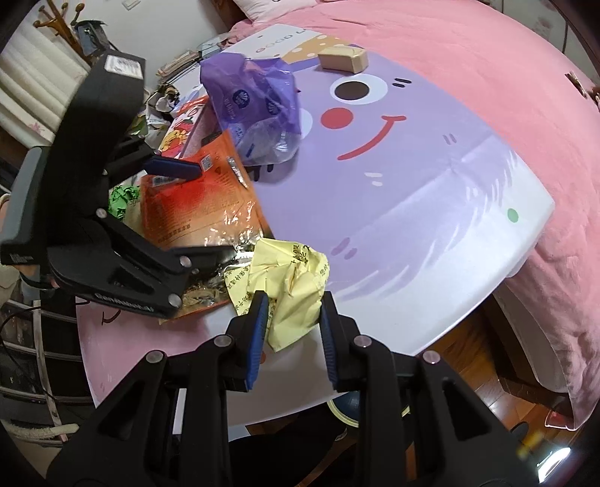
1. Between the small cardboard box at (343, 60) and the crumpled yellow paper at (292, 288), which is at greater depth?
The small cardboard box.
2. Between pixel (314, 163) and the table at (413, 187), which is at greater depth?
Pixel (314, 163).
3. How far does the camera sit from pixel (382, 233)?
16.6 centimetres.
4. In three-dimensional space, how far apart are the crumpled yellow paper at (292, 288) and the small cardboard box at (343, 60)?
28.7 centimetres.
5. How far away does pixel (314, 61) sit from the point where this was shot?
27.5 centimetres.
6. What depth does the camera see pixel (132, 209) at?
20.7 centimetres.
